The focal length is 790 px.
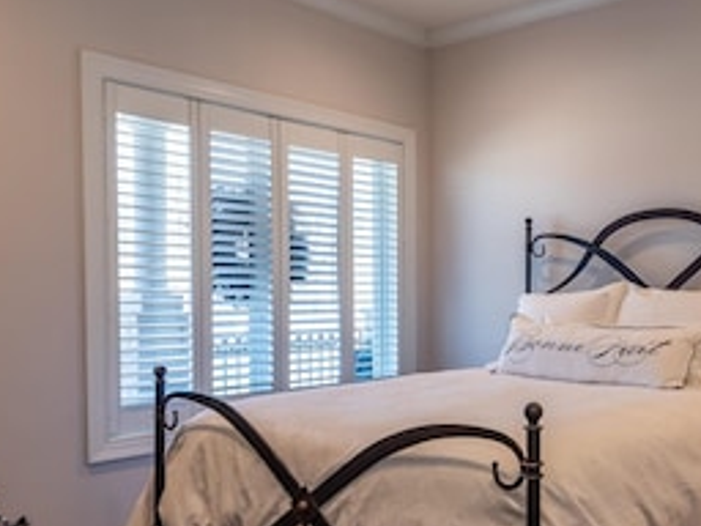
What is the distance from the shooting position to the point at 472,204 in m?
4.61

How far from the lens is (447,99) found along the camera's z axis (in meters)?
4.80

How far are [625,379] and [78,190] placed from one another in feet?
7.58

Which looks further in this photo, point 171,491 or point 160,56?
point 160,56

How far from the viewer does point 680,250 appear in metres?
3.60

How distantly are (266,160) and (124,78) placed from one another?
759 mm

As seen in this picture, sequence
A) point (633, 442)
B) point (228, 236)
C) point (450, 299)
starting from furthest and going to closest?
point (450, 299) → point (228, 236) → point (633, 442)

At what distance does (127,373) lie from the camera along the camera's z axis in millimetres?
3575

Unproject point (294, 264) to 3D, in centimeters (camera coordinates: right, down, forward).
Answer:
(-26, 2, 420)

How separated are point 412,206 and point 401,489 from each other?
289 centimetres

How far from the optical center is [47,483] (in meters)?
3.34

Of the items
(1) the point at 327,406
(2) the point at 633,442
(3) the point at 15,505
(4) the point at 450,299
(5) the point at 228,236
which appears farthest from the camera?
(4) the point at 450,299

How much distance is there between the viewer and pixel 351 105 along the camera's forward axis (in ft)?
14.7

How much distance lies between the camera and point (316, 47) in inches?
171

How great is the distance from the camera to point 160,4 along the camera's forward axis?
377 centimetres

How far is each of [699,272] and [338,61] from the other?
2.21 meters

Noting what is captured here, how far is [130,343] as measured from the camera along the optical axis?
3.59 meters

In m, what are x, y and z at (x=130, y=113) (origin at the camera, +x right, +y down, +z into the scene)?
(-0.89, -0.62, 3.64)

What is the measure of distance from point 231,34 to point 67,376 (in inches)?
68.5

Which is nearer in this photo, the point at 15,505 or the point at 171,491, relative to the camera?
the point at 171,491

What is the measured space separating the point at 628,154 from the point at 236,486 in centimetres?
252

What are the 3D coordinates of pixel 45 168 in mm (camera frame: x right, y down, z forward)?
(-1153, -354, 3406)

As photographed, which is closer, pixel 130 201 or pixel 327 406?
pixel 327 406
